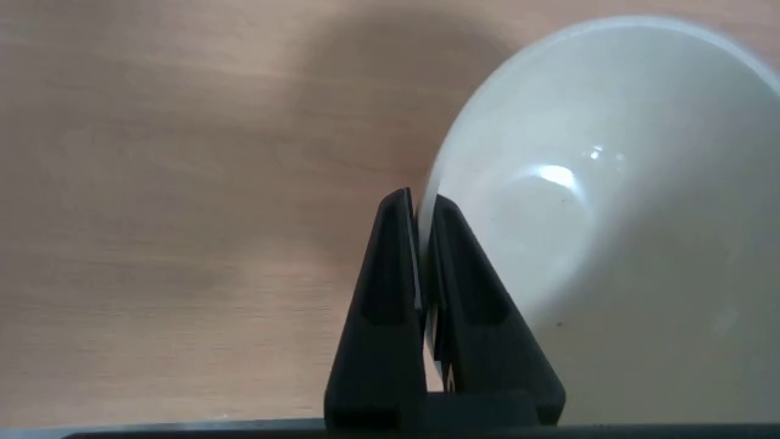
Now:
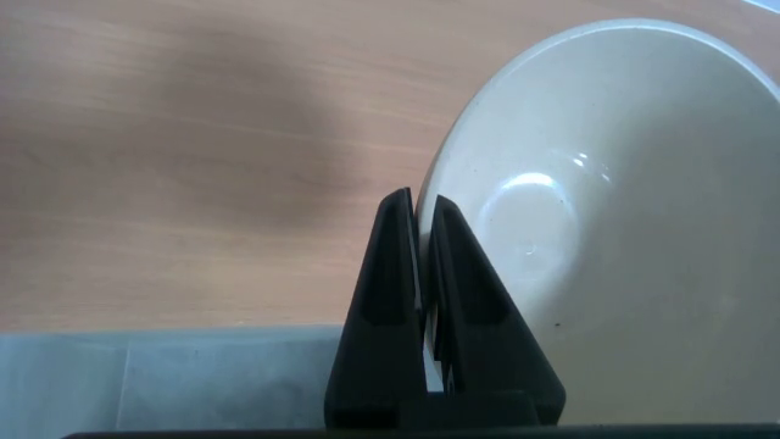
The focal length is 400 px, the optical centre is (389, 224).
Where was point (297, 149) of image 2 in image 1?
[325, 108]
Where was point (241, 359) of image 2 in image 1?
hidden
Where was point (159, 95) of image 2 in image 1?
[81, 17]
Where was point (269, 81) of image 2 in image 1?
out of view
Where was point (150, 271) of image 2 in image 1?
[77, 328]
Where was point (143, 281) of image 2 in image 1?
[66, 345]
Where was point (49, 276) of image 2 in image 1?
out of view
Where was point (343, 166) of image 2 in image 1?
[404, 137]
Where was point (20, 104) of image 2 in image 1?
out of view
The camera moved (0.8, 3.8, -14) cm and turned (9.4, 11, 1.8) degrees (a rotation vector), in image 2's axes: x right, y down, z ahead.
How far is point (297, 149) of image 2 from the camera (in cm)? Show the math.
Match in image 1: (325, 108)
Lens distortion: small
With the camera's turn undone = (325, 108) rotated by (-9.4, -11, -1.8) degrees = (243, 176)
Shift in x = 243 − 297 = -54 px
Pixels from centre = 243 − 389 = -146 px
Depth = (focal length × move right − pixels from centre × move ahead) / shift = (400 × 0.8 − (-146) × (-14)) / (-54) = (320 − 2044) / (-54) = -1724 / (-54) = 31.9 cm
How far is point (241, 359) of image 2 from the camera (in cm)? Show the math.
Match in image 1: hidden, so can't triangulate
Depth by eye ≈ 94.6 cm
